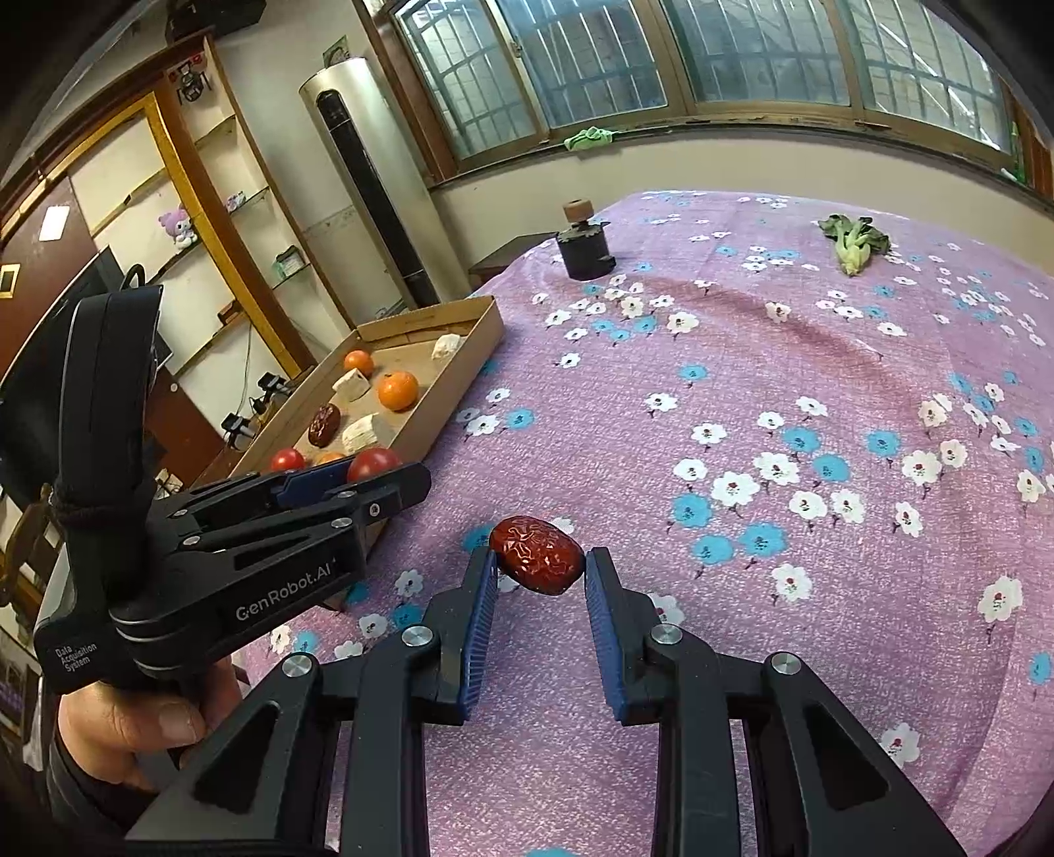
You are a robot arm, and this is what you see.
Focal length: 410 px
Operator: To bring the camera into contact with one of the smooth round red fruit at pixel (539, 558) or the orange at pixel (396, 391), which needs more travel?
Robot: the orange
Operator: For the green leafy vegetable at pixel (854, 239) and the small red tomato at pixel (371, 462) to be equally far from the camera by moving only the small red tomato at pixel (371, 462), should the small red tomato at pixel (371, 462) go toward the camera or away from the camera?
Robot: away from the camera
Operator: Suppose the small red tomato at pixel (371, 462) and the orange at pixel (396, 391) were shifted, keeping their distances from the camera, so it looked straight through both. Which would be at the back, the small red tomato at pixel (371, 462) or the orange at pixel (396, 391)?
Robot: the orange
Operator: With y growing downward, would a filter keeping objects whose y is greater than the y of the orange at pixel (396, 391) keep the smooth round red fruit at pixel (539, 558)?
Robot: yes
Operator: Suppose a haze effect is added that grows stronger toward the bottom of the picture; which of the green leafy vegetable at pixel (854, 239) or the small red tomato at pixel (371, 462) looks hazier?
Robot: the small red tomato
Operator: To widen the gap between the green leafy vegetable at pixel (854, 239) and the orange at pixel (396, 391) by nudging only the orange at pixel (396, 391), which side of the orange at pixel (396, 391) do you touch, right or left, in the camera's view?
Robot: right
